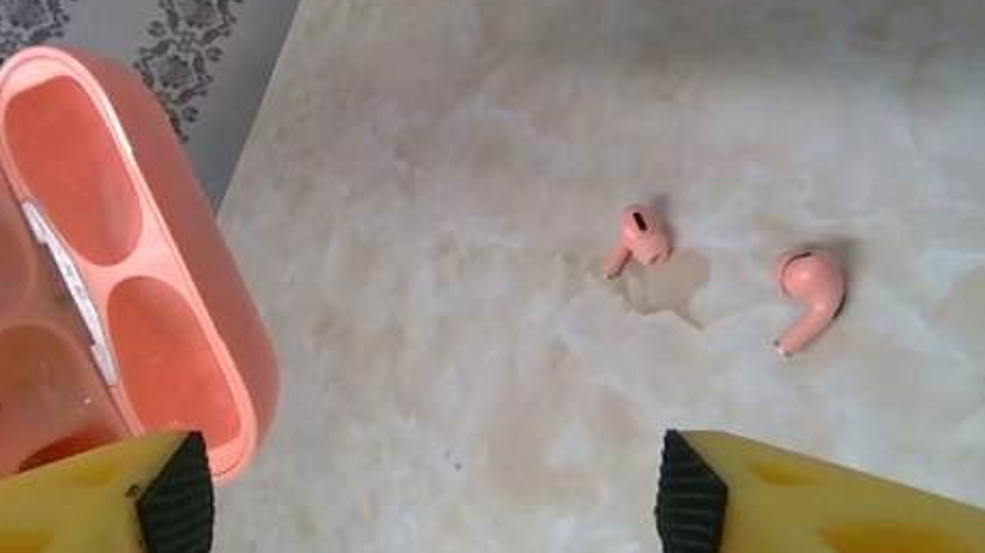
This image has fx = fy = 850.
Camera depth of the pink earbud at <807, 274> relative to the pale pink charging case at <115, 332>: farther.
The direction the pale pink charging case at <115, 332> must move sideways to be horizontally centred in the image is right.
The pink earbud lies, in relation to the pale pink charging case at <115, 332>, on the right side of it in the image.
